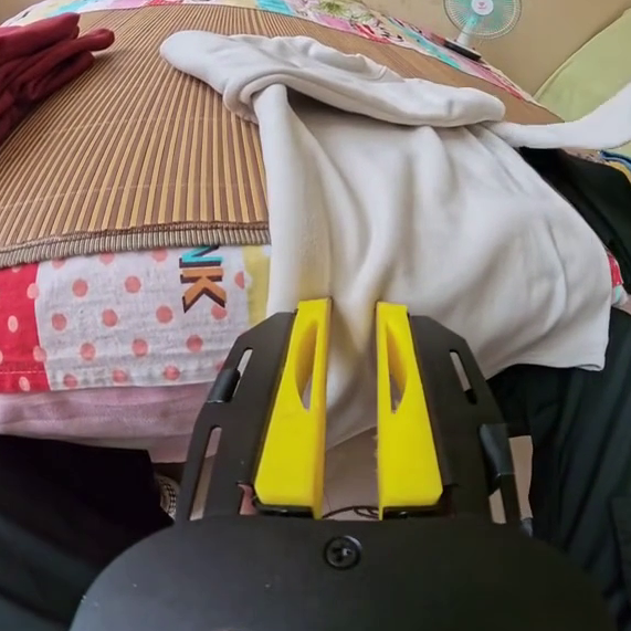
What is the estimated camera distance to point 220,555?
0.05m

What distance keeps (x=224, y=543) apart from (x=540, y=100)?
2477mm

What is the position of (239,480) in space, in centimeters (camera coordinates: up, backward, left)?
(-3.8, -6.6, 1.8)

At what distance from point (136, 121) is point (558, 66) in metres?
2.43

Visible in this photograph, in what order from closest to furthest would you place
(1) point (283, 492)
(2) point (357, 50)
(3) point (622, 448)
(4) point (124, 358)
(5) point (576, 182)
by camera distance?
(1) point (283, 492) < (4) point (124, 358) < (3) point (622, 448) < (5) point (576, 182) < (2) point (357, 50)

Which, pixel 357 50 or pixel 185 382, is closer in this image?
pixel 185 382

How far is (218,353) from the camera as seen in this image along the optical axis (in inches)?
5.96

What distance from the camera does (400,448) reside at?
7.0 cm

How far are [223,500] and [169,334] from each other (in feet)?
0.33

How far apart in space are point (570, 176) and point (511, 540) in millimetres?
574

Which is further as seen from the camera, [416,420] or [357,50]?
[357,50]

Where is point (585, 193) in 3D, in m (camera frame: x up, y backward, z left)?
(0.200, -0.357, -0.429)

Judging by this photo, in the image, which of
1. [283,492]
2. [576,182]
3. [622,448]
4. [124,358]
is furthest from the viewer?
[576,182]

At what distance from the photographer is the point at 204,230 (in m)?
0.15

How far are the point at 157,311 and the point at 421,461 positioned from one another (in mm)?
131

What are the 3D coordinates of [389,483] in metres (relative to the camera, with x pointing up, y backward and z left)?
(-0.038, -0.063, -0.016)

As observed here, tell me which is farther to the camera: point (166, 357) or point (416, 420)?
point (166, 357)

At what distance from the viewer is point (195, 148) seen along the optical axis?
18.7 cm

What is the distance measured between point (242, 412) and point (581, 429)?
0.36 metres

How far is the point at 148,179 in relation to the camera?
0.16 metres

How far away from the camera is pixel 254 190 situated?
0.18 metres

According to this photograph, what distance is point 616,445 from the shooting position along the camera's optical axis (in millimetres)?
194

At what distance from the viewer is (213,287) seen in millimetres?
149
